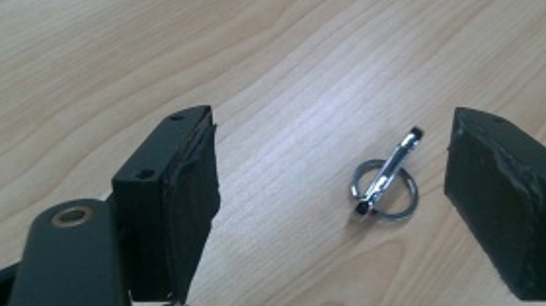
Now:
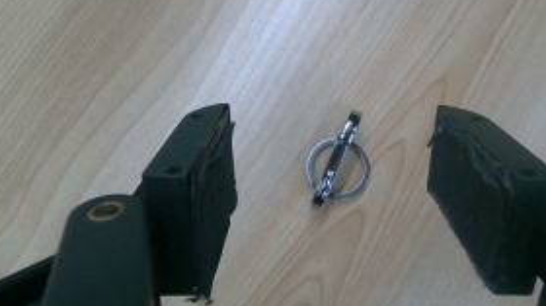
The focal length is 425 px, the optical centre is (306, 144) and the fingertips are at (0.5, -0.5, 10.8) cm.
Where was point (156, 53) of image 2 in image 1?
[222, 42]
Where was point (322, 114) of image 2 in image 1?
[376, 134]
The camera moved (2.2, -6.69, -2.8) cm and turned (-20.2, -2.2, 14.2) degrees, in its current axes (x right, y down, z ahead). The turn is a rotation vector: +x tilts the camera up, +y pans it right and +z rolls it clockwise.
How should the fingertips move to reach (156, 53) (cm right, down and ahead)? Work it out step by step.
Match in image 1: (222, 42)
Lens distortion: small
Corrected for the turn = (222, 42) rotated by (20.2, 2.2, -14.2) degrees = (181, -108)
Parallax in y = -108 − 53 = -161 px
Pixels from centre = -108 − 144 = -252 px
Depth = (focal length × move down − pixels from centre × move ahead) / parallax = (425 × (-6.69) − (-252) × (-2.8)) / (-161) = (-2843.25 − 705.6) / (-161) = -3548.85 / (-161) = 22.0 cm
Right of the camera = (x − centre x) × depth / focal length = (156 − 306) × 22.0 / 425 = -7.8 cm
Down from the camera = (y − centre y) × depth / focal length = (53 − 144) × 22.0 / 425 = -4.7 cm
Offset = (right, down, depth) − fingertips = (-7.8, -4.7, 22.0) − (0.5, -0.5, 10.8) = (-8.3, -4.2, 11.2) cm
Would the fingertips close on that exact spot? no
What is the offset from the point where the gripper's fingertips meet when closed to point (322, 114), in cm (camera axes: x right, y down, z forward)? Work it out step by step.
Match in image 1: (376, 134)
Lens distortion: small
Corrected for the turn = (376, 134) rotated by (20.2, 2.2, -14.2) degrees = (375, -44)
Parallax in y = -44 − 114 = -158 px
Pixels from centre = -44 − 144 = -188 px
Depth = (focal length × move down − pixels from centre × move ahead) / parallax = (425 × (-6.69) − (-188) × (-2.8)) / (-158) = (-2843.25 − 526.4) / (-158) = -3369.65 / (-158) = 21.3 cm
Right of the camera = (x − centre x) × depth / focal length = (322 − 306) × 21.3 / 425 = 0.8 cm
Down from the camera = (y − centre y) × depth / focal length = (114 − 144) × 21.3 / 425 = -1.5 cm
Offset = (right, down, depth) − fingertips = (0.8, -1.5, 21.3) − (0.5, -0.5, 10.8) = (0.3, -1.0, 10.5) cm
Would the fingertips close on that exact spot? no
